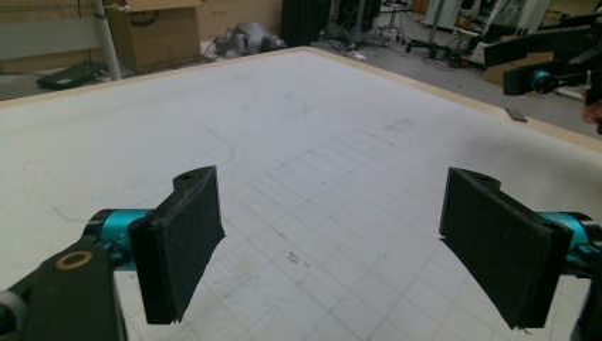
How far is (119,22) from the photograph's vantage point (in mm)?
1987

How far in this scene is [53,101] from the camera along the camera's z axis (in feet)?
1.128

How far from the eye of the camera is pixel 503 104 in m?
2.375

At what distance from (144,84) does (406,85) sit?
15.37 inches

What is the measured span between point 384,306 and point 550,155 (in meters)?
0.306

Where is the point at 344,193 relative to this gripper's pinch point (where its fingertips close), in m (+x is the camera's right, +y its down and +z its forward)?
(0.026, 0.014, 0.144)

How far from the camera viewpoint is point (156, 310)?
70 mm

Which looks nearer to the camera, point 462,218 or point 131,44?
point 462,218

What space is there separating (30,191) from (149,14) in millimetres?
2225

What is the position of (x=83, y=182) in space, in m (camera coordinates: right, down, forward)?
(-0.170, 0.010, 0.239)

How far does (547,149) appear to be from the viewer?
14.15 inches

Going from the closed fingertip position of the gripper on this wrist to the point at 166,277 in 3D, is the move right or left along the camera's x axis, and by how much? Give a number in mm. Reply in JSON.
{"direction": "left", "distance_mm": 40}

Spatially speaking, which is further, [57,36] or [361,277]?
[57,36]

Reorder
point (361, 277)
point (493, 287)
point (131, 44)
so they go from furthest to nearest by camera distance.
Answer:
point (131, 44)
point (361, 277)
point (493, 287)

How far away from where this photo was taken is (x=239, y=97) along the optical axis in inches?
15.70

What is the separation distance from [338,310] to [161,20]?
242.3 centimetres

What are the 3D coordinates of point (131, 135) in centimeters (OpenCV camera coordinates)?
(-16.6, -3.3, 30.1)

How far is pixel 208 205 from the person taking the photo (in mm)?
91

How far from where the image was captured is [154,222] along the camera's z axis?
0.218ft

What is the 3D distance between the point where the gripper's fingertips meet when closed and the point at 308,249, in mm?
104

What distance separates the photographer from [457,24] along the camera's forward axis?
3.576m

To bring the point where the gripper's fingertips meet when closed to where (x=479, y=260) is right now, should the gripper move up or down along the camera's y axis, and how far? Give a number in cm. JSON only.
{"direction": "down", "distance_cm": 1.9}

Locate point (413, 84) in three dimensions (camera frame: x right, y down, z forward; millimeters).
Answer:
(205, -152, 551)

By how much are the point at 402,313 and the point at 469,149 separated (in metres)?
0.233

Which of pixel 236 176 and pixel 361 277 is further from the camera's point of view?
pixel 236 176

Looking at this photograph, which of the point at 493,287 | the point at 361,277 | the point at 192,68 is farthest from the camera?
the point at 192,68

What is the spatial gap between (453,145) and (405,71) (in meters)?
2.810
